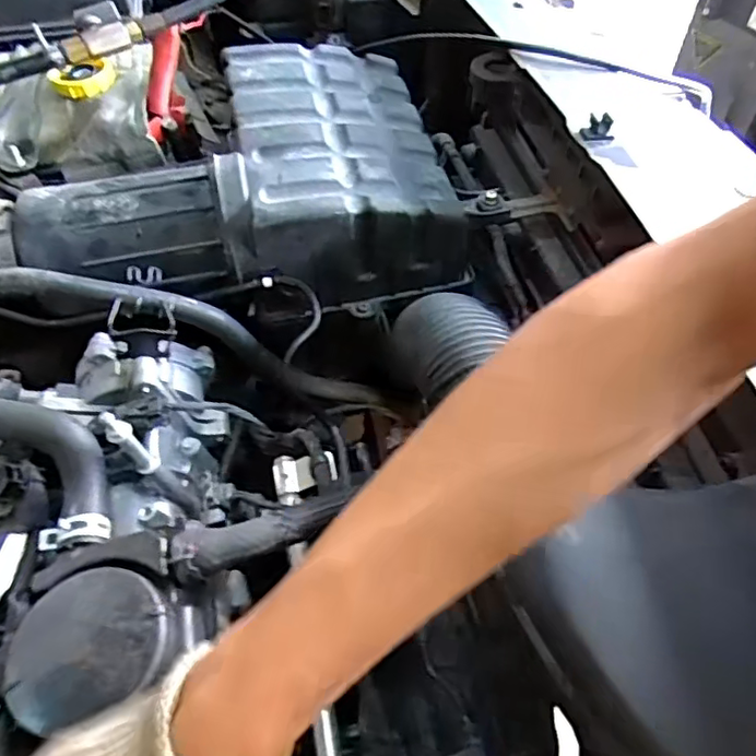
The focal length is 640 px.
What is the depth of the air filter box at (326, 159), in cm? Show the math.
Endpoints: (337, 46), (337, 306)
Actual span ≈ 24.6 cm
Span in the image = 306 - 46 = 260 px
Distance = focal length × actual span / span in the image = 640 × 24.6 / 260 = 60.6 cm
